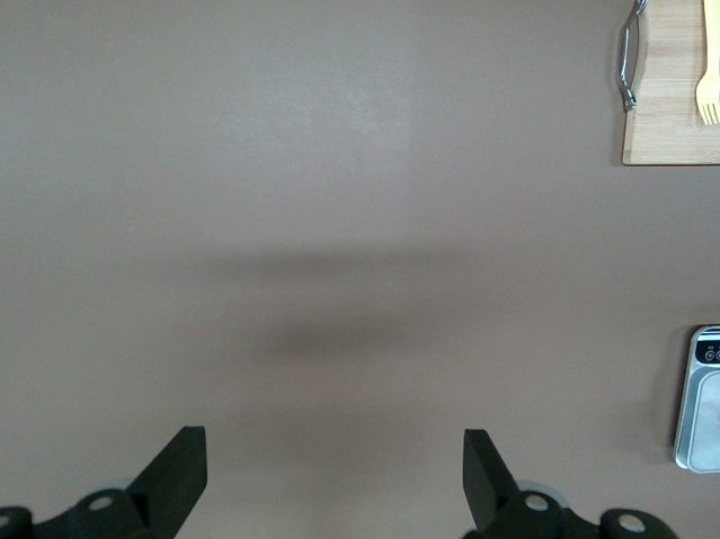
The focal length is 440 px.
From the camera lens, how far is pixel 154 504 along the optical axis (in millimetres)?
116

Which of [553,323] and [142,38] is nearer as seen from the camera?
[142,38]

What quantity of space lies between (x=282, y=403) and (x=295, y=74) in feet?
1.27

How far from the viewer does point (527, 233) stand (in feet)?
1.70

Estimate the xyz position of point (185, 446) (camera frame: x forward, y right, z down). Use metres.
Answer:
(0.136, -0.055, 0.055)

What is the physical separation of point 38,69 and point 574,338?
0.68m

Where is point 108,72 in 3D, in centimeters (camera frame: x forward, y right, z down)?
(45.8, -26.3, -20.7)

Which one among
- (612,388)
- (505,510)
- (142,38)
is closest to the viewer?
(505,510)

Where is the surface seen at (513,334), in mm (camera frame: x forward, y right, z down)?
(544, 192, 82)

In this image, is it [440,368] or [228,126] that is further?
[440,368]

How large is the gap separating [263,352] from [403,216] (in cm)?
23.5

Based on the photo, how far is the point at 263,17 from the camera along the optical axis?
1.495 feet

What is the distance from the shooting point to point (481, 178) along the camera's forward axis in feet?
1.65

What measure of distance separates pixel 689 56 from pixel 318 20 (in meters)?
0.41

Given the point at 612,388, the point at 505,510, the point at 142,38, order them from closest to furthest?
the point at 505,510 → the point at 142,38 → the point at 612,388

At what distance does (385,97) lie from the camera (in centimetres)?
47.8

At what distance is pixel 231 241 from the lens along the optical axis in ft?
1.64

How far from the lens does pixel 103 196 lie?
1.585 feet

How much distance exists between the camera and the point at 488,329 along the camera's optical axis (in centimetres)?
54.1

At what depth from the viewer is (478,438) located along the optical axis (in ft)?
0.45

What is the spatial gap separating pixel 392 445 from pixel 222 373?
9.33 inches

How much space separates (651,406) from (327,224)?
19.55 inches

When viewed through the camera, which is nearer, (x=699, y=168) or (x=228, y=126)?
(x=228, y=126)
